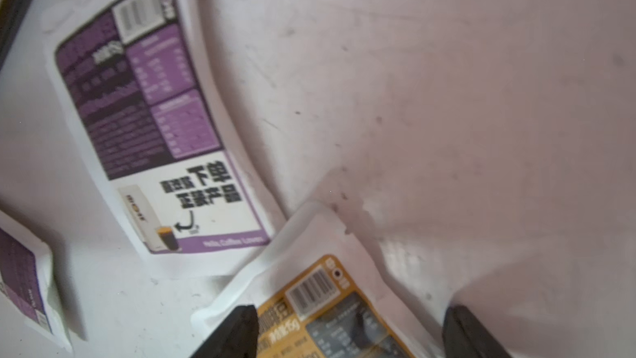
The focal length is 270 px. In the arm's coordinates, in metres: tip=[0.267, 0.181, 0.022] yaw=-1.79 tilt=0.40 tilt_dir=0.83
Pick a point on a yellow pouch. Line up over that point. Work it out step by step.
Yellow pouch: pixel (342, 350)
Going straight down, the gripper lands at: (368, 303)
Offset right in the picture ≈ -0.010 m
Offset up in the picture ≈ -0.022 m
Picture right, in the arm's axes = (cos(yaw), sin(yaw)) = (cos(-1.79), sin(-1.79)) = (-0.217, -0.976)
Picture up, in the arm's axes = (-sin(yaw), cos(yaw)) = (0.976, -0.217)
Move = offset right × picture right + offset up × picture up = -0.010 × (-0.217, -0.976) + (-0.022) × (0.976, -0.217) = (-0.019, 0.015) m
New position = tip + move = (0.267, 0.181) + (-0.019, 0.015) = (0.248, 0.196) m
Length of the move = √((-0.019)² + 0.015²) = 0.024 m
Lined up to begin with (within 0.02 m)? 0.024 ≥ 0.02, so no
